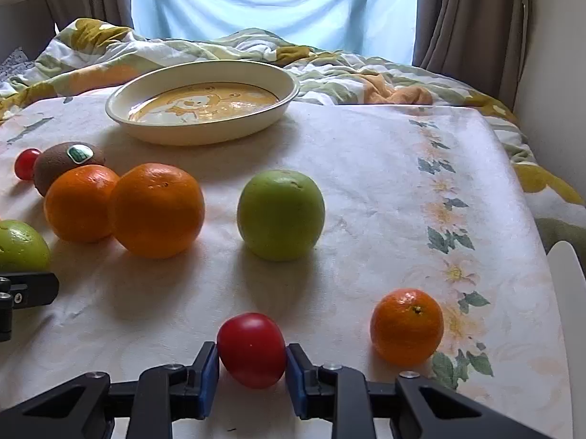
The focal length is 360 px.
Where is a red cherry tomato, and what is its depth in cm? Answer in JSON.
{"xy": [252, 350], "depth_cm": 12.7}
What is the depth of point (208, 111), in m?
0.337
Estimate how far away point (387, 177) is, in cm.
26.2
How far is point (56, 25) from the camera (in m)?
1.267
